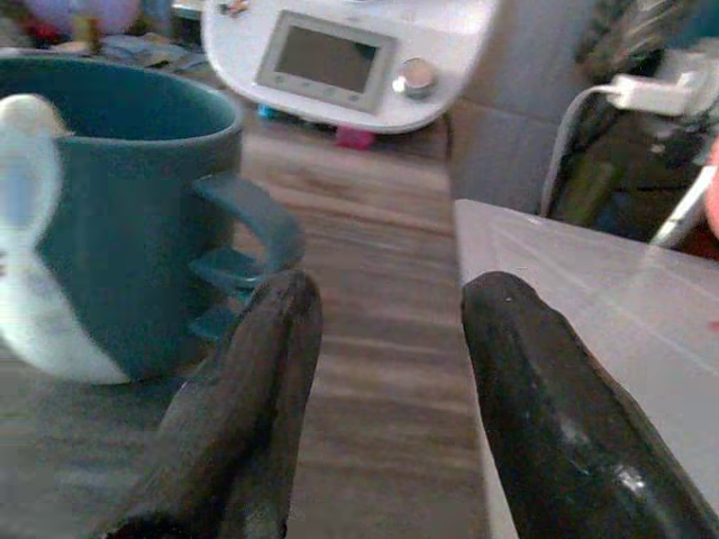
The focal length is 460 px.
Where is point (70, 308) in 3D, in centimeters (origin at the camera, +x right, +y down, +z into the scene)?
(-8.5, 1.3, 13.1)

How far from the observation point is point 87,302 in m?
0.131

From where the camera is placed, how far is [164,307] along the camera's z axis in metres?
0.142

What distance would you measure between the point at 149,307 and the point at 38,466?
5.8 cm

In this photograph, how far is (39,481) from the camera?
0.431 feet

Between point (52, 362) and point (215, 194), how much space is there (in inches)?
3.21

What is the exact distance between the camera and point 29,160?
0.349 feet

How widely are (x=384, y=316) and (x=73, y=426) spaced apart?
0.142 meters

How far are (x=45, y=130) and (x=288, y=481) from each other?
0.096 m

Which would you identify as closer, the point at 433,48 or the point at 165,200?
the point at 165,200

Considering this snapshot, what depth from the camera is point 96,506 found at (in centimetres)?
12.8

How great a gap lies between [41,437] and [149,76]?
13.3 cm

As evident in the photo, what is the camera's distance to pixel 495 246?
1.245 feet

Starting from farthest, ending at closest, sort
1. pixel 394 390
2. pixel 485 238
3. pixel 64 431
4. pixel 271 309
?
1. pixel 485 238
2. pixel 394 390
3. pixel 64 431
4. pixel 271 309

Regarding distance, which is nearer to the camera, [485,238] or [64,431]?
[64,431]

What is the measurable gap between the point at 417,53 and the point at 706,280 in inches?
13.80

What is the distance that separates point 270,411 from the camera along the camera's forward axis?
0.062 meters

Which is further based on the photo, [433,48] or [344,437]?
[433,48]

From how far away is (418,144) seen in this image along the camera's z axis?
49.3cm

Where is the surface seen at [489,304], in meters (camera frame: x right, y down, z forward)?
(0.025, 0.008, 0.087)

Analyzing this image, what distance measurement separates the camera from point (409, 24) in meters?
0.462

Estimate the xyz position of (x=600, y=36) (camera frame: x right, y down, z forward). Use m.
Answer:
(0.353, -0.332, 0.648)

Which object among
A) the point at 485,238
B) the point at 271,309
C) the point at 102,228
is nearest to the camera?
the point at 271,309
